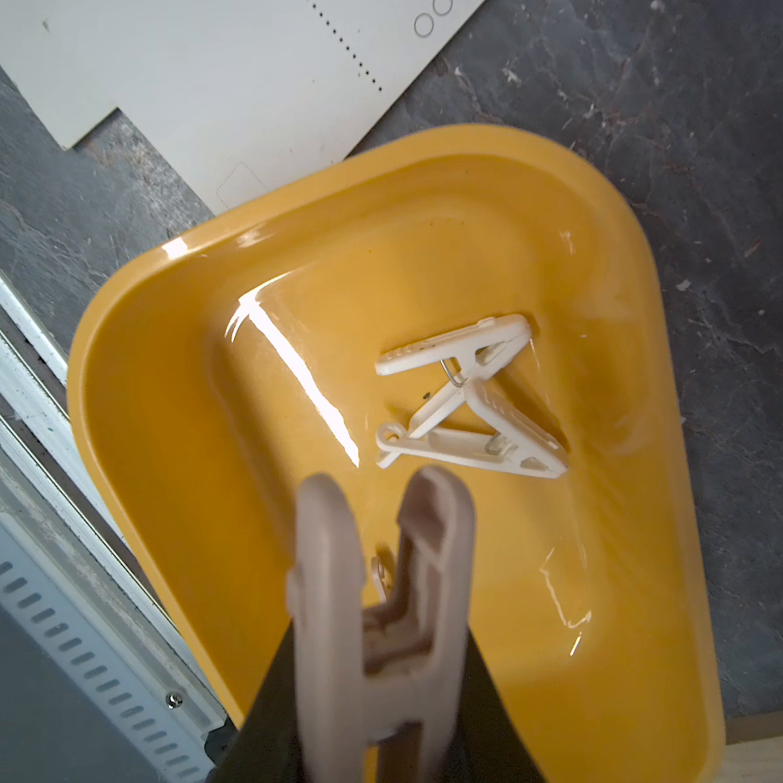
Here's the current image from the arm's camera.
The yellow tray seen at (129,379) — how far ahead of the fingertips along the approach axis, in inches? Estimated 2.5 inches.
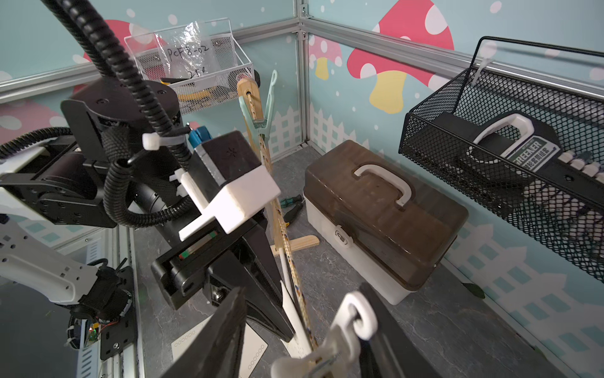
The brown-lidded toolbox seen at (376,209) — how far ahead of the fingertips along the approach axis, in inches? Estimated 11.7 inches.
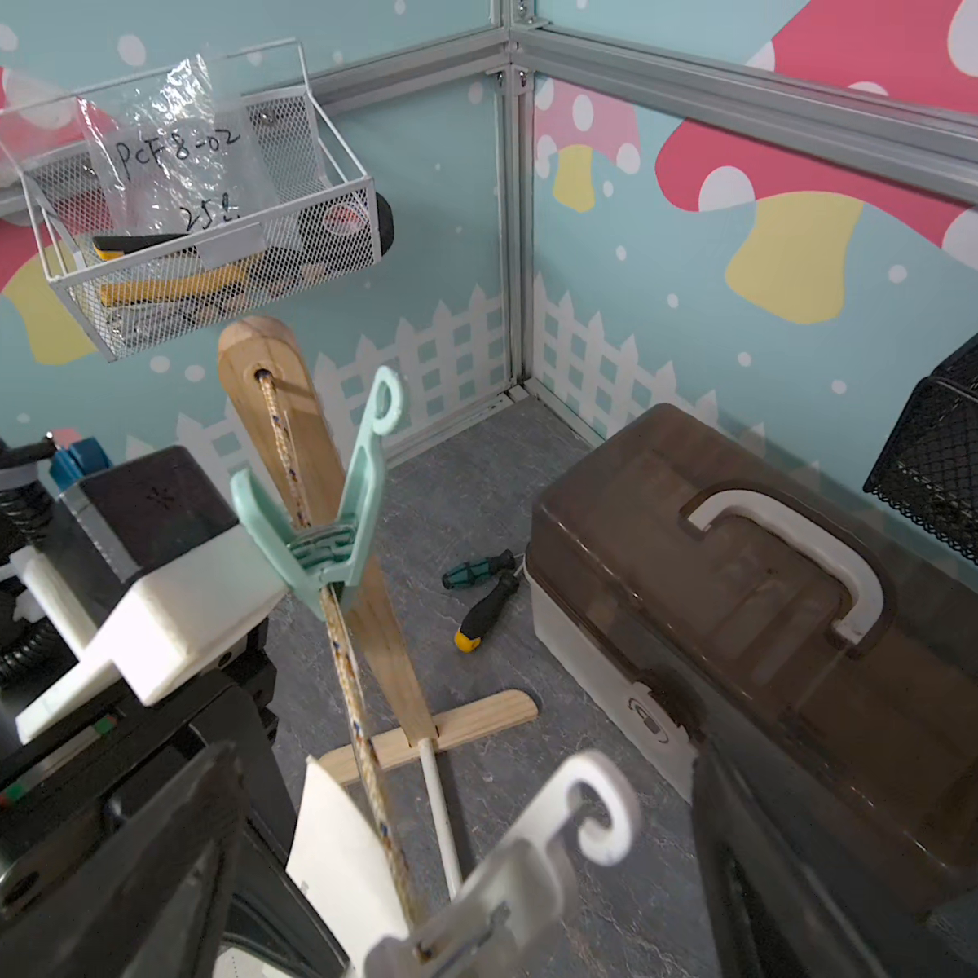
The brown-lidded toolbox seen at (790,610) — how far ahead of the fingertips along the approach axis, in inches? Estimated 8.8 inches.
